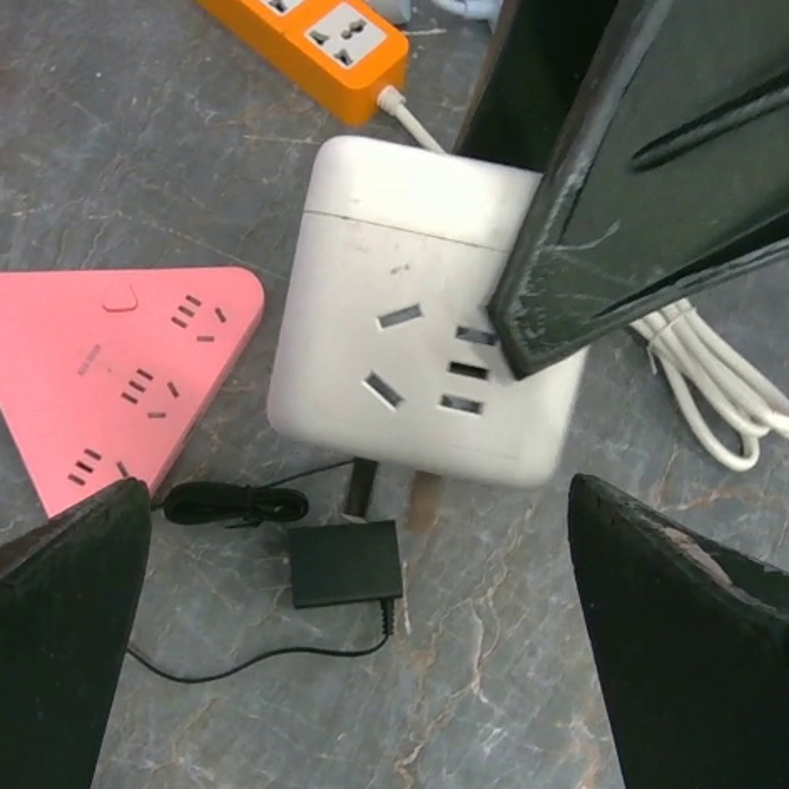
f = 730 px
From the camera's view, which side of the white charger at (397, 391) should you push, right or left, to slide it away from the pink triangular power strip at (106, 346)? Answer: Left.
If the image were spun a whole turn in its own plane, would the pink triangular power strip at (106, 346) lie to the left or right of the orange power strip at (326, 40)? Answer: Left.
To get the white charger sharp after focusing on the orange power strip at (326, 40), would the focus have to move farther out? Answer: No.
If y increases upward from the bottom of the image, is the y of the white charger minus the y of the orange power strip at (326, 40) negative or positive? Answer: Negative.
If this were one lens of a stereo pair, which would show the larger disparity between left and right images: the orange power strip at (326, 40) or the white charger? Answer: The white charger.
